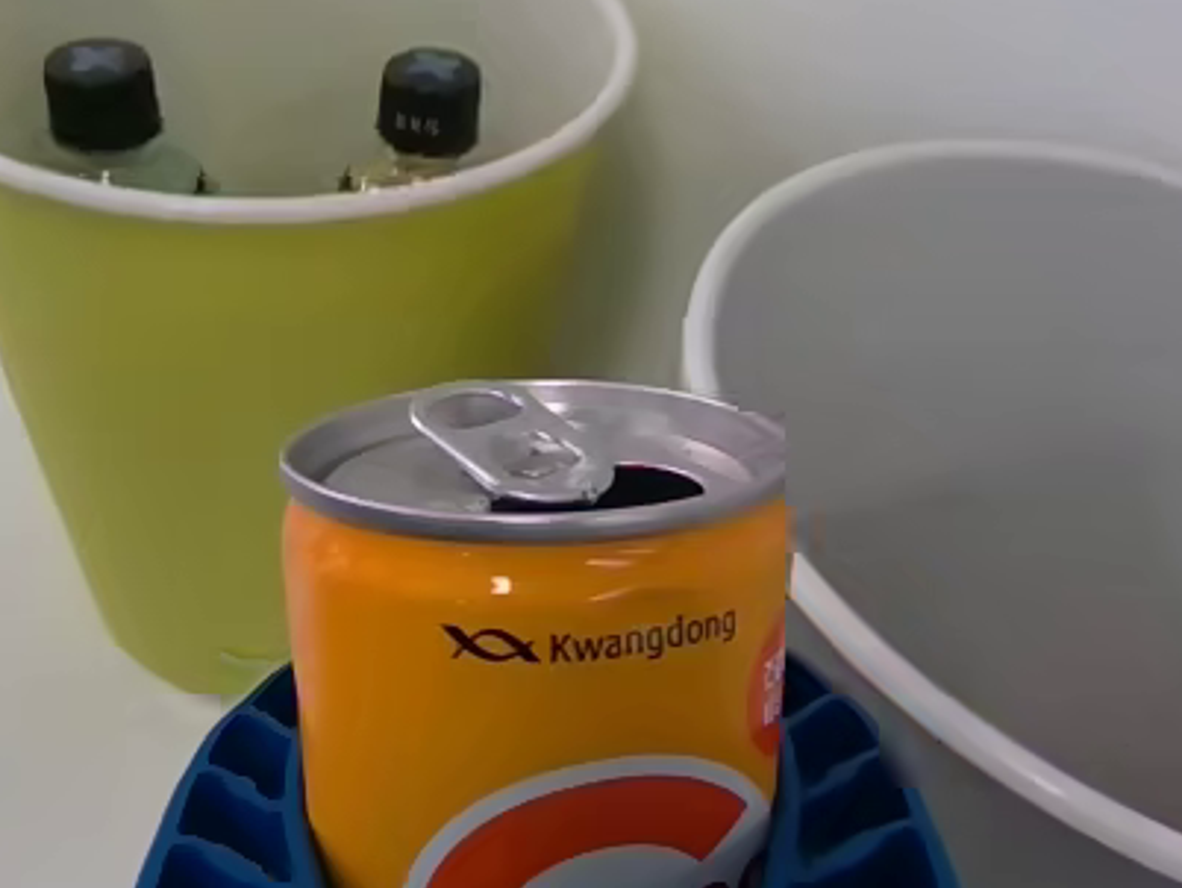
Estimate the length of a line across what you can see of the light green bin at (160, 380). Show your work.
Real span ≈ 18.6 cm
Edges: (0, 359), (629, 87)
Apparent span = √((629 - 0)² + (359 - 87)²) = 685 px
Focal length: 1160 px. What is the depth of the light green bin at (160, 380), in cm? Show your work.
Depth = focal length × real span / apparent span = 1160 × 18.6 / 685 = 31.5 cm
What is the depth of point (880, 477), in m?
0.32
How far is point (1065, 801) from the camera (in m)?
0.16
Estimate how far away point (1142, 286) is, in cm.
30.7
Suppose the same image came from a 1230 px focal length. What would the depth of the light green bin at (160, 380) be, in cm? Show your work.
Depth = focal length × real span / apparent span = 1230 × 18.6 / 685 = 33.4 cm
